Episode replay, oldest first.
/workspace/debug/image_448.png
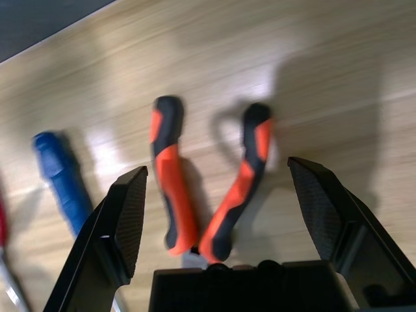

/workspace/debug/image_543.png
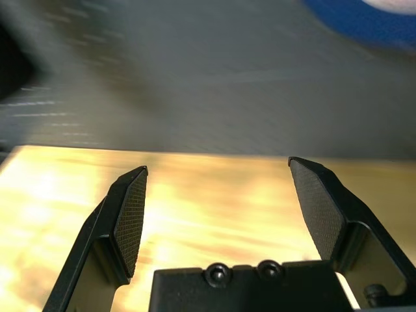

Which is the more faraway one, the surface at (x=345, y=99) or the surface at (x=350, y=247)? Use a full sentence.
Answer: Checking the surface at (x=345, y=99) against the surface at (x=350, y=247), the farther from the camera turns out to be the surface at (x=345, y=99).
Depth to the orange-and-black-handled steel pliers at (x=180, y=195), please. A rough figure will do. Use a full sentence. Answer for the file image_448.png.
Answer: The camera's distance to the orange-and-black-handled steel pliers at (x=180, y=195) comes out to 17 cm.
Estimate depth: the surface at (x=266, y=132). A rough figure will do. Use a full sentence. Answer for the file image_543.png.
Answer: The z-distance from the camera to the surface at (x=266, y=132) is 30 cm.
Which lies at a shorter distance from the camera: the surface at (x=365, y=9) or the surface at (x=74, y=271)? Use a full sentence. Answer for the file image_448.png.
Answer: Between the surface at (x=74, y=271) and the surface at (x=365, y=9), the nearer to the camera turns out to be the surface at (x=74, y=271).
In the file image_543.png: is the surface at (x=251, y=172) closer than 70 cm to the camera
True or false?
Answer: True.
